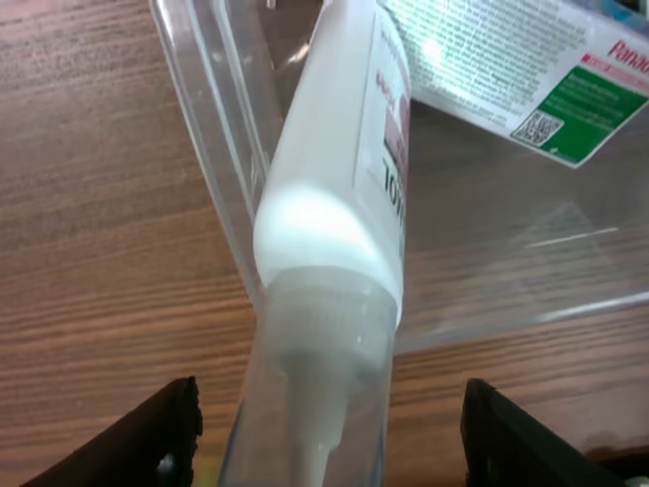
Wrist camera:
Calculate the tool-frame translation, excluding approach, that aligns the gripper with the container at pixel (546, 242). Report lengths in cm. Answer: 11.6 cm right, then 3.1 cm down.
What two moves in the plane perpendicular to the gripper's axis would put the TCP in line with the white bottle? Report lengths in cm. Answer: 0.0 cm right, then 4.1 cm up.
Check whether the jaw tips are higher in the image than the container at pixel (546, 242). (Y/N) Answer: N.
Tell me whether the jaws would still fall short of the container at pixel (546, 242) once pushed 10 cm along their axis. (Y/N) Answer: Y.
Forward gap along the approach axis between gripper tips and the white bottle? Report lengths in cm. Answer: 0.7 cm.
